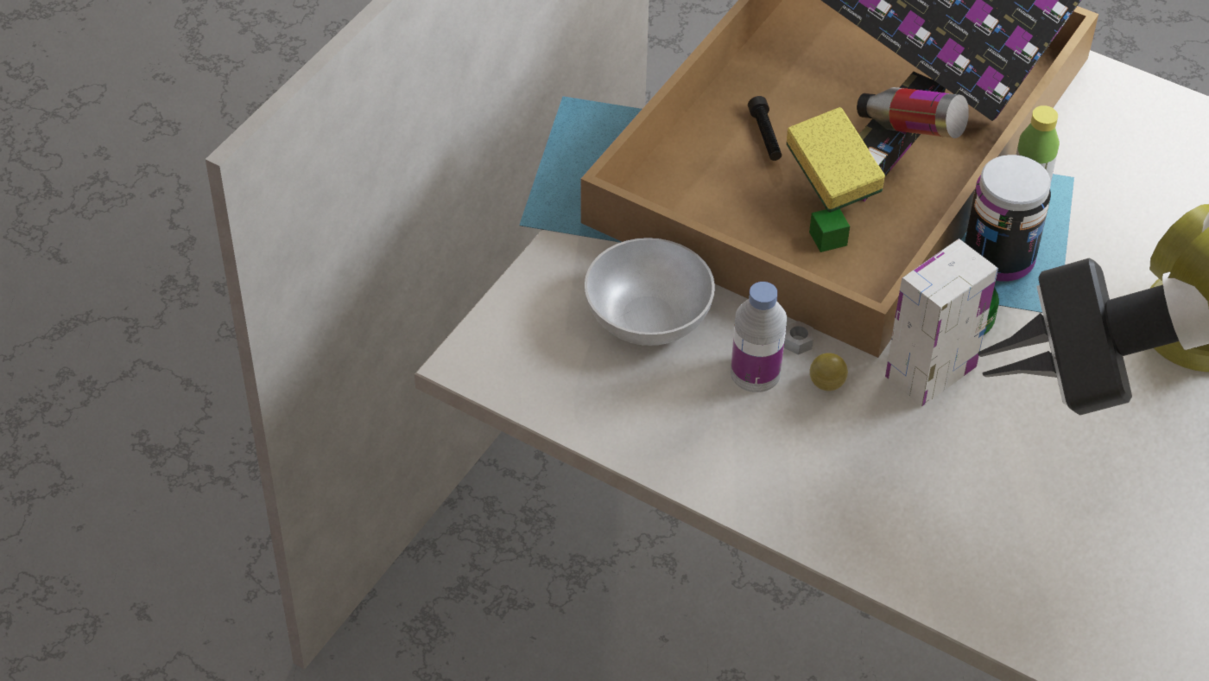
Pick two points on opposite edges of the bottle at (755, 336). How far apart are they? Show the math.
Real size ≈ 5.5 cm
Edges: (734, 334), (784, 339)
Size in the image = sqrt((784 - 734)^2 + (339 - 334)^2) = 50 px
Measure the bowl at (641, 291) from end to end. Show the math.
Real size ≈ 14.7 cm
Edges: (585, 291), (713, 291)
Size in the image = 713 - 585 = 128 px
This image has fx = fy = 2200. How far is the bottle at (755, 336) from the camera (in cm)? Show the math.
Depth = focal length * real size / size in the image = 2200 * 5.5 / 50 = 242.0 cm
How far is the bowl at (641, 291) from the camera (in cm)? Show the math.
Depth = focal length * real size / size in the image = 2200 * 14.7 / 128 = 252.7 cm
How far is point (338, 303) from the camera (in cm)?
278.3
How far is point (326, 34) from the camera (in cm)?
406.6
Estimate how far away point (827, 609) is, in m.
3.247
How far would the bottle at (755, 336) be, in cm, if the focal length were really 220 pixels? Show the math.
Depth = focal length * real size / size in the image = 220 * 5.5 / 50 = 24.2 cm
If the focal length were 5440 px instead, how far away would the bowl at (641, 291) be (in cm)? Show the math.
Depth = focal length * real size / size in the image = 5440 * 14.7 / 128 = 624.8 cm
